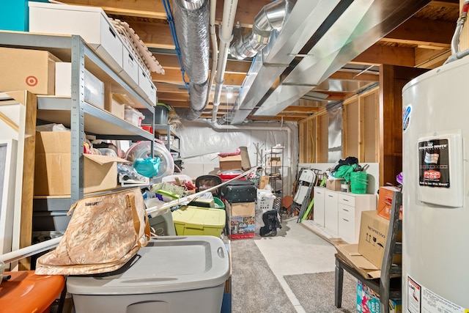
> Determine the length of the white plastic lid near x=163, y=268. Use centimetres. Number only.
75
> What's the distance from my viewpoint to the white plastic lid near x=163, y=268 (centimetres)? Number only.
121
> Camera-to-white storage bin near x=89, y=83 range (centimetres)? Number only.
150
